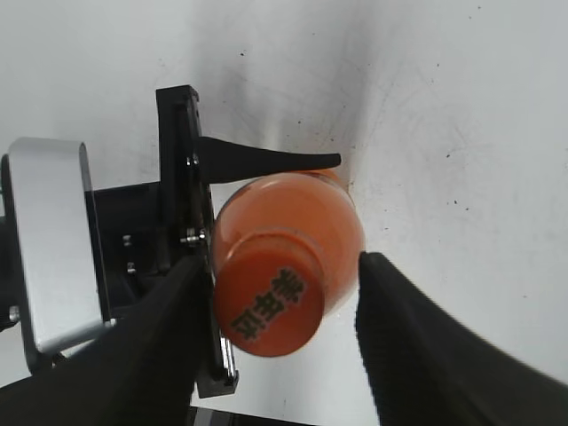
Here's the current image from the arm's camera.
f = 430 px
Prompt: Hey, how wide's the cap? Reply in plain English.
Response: Probably around 27 millimeters.

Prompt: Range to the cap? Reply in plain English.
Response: It's about 107 millimeters away.

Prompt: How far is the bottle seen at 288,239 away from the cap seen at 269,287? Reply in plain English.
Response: About 14 millimeters apart.

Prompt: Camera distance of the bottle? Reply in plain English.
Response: 113 millimeters, roughly.

